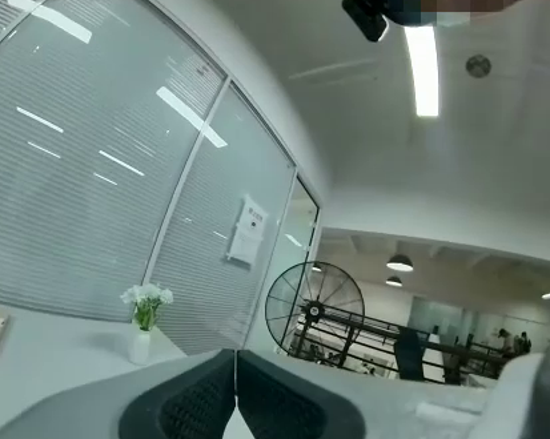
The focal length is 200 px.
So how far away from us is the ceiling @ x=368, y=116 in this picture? 260 cm
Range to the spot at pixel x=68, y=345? 35 cm
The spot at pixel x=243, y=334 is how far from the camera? 157 cm
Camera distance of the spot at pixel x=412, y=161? 273 cm
